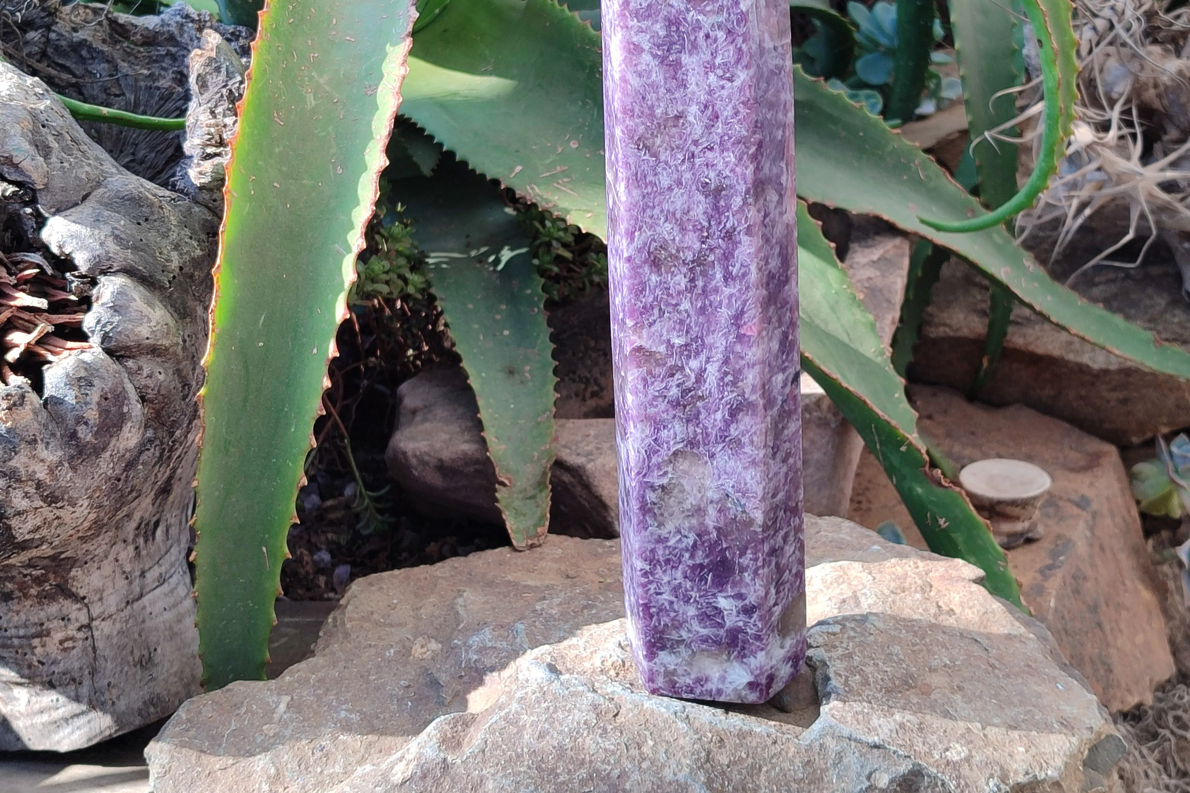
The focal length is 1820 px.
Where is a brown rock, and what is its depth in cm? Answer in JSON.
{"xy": [1072, 542], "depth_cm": 66.0}
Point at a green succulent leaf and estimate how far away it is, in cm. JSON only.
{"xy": [843, 155], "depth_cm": 59.9}
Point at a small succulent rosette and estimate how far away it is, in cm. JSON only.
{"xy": [1186, 476], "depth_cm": 71.4}
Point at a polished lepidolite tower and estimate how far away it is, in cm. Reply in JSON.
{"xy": [704, 264], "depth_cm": 44.2}
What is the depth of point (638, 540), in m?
0.466
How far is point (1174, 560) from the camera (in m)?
0.711
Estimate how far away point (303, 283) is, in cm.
48.2
